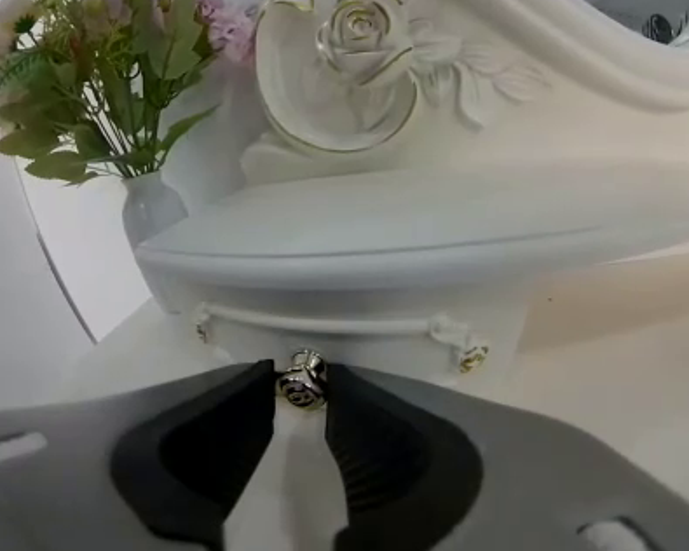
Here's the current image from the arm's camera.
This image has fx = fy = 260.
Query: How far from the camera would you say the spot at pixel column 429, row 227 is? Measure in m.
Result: In this image, the depth of the spot at pixel column 429, row 227 is roughly 0.09m.
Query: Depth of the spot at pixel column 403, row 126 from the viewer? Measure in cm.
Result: Seen from the camera, the spot at pixel column 403, row 126 lies at a depth of 16cm.
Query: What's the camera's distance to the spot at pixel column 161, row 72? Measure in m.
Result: From where the picture was taken, the spot at pixel column 161, row 72 is about 0.13m away.
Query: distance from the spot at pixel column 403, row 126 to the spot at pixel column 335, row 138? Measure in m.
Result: From the spot at pixel column 403, row 126 to the spot at pixel column 335, row 138 it is 0.05m.
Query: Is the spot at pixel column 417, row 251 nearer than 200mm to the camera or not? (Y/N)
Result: Y
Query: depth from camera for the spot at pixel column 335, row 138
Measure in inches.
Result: In camera coordinates, the spot at pixel column 335, row 138 has a depth of 7in.
